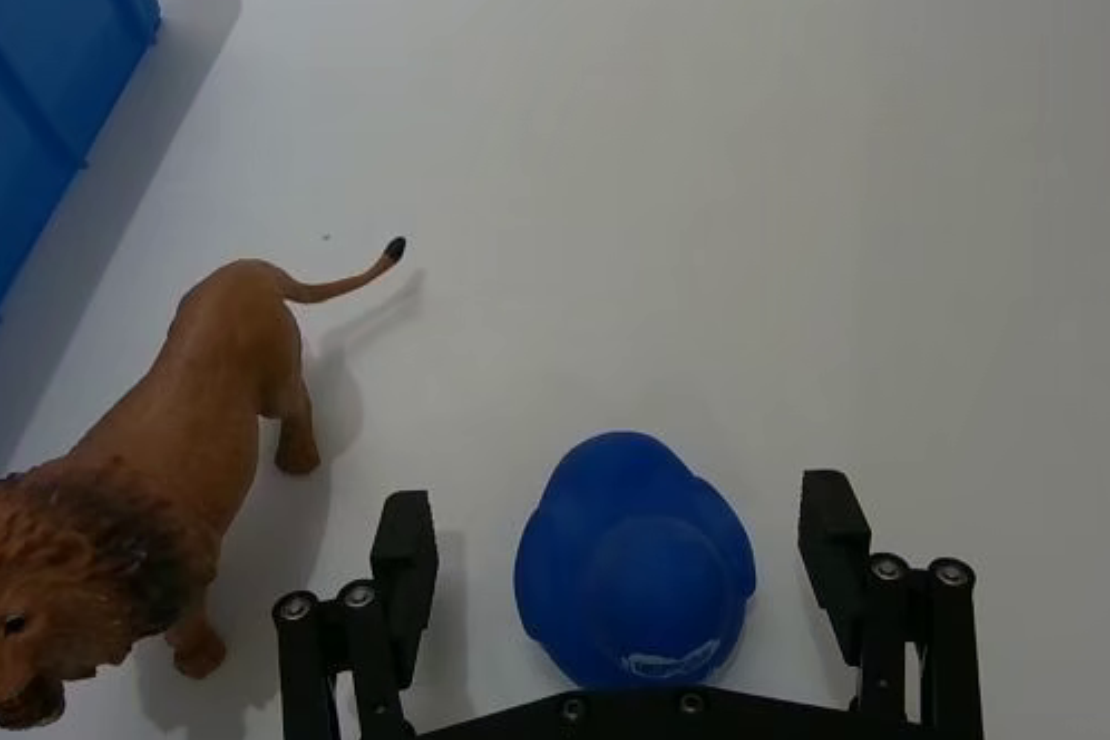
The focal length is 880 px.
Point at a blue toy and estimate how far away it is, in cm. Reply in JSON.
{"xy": [636, 580], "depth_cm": 15.0}
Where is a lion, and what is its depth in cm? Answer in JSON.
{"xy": [172, 464], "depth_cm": 14.3}
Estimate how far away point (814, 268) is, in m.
0.232
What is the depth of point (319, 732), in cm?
12.6
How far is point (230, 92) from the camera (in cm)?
24.9
